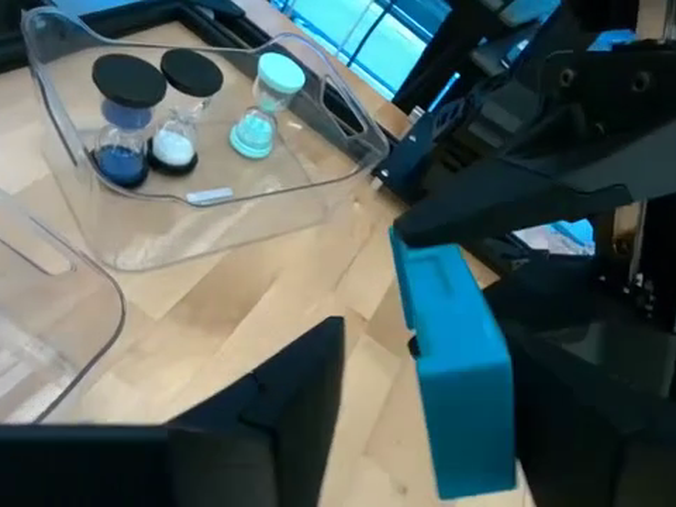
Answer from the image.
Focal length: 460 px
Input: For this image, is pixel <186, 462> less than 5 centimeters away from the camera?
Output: Yes.
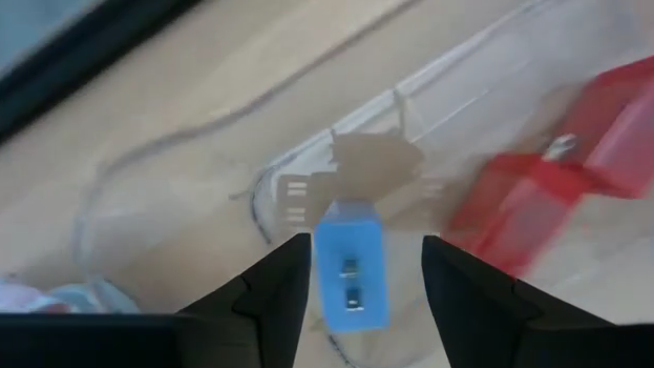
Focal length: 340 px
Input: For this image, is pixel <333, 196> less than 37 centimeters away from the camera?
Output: Yes.
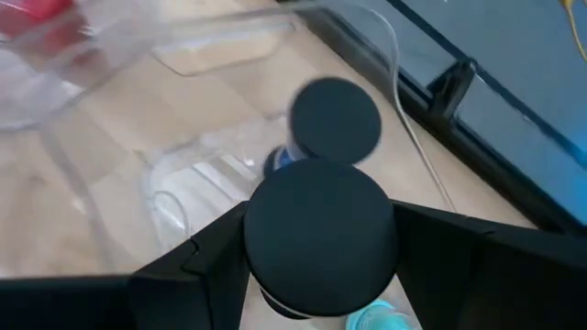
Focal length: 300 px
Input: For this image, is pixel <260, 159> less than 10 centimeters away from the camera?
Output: No.
